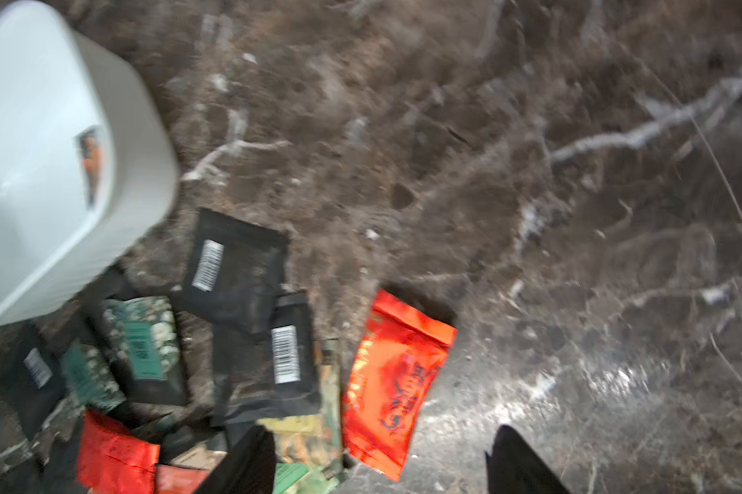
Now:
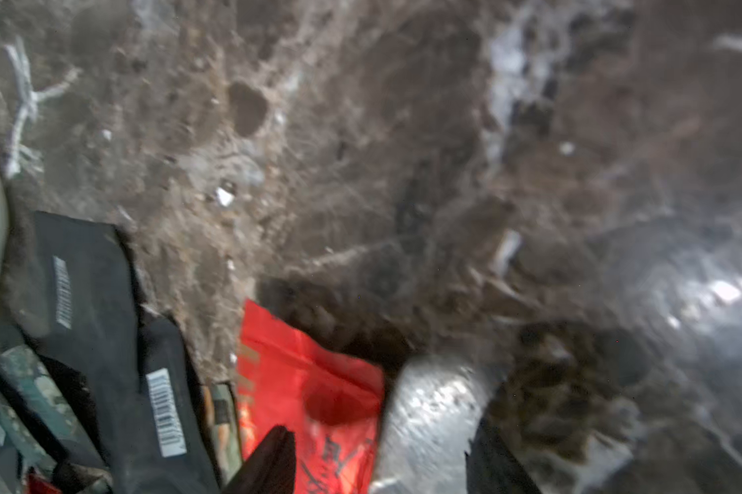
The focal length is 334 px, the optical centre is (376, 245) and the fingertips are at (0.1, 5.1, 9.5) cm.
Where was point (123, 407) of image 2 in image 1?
[244, 350]
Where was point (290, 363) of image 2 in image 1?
[402, 326]
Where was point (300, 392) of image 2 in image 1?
[405, 340]
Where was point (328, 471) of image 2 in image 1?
[412, 383]
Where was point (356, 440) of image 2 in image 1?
[432, 367]
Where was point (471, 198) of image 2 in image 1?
[505, 263]
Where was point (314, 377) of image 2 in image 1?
[413, 332]
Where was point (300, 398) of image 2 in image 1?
[404, 343]
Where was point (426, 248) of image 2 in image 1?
[480, 280]
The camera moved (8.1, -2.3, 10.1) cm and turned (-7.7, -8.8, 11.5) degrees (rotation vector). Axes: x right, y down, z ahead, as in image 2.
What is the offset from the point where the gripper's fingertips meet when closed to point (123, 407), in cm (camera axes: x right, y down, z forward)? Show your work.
Match in image 1: (244, 350)
Lens distortion: small
With the camera's turn undone = (244, 350) rotated by (7.7, 8.8, -11.5) degrees = (321, 317)
Parallax in x = 321 − 123 = 198 px
Pixels from centre = 321 − 376 = -55 px
Depth = (focal length × move right − pixels from centre × move ahead) ÷ parallax = (334 × 8.1 − (-55) × 10.1) ÷ 198 = (2705.4 − (-555.5)) ÷ 198 = 3260.9 ÷ 198 = 16.5 cm
Right of the camera ≈ -12.5 cm
Down from the camera ≈ 7.5 cm
Offset = (right, down, depth) − fingertips = (-12.5, 7.5, 16.5) − (0.1, 5.1, 9.5) = (-12.6, 2.4, 7.0) cm
Would the fingertips close on that exact spot? no
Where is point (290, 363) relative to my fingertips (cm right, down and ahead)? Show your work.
Match in image 1: (402, 326)
Lens distortion: small
With the camera's turn undone = (402, 326) rotated by (7.7, 8.8, -11.5) degrees = (465, 270)
Parallax in x = 465 − 290 = 175 px
Pixels from centre = 465 − 376 = 89 px
Depth = (focal length × move right − pixels from centre × move ahead) ÷ parallax = (334 × 8.1 − 89 × 10.1) ÷ 175 = (2705.4 − 898.9) ÷ 175 = 1806.5 ÷ 175 = 10.3 cm
Right of the camera ≈ -2.6 cm
Down from the camera ≈ 3.4 cm
Offset = (right, down, depth) − fingertips = (-2.6, 3.4, 10.3) − (0.1, 5.1, 9.5) = (-2.7, -1.7, 0.8) cm
Would the fingertips close on that exact spot? maybe
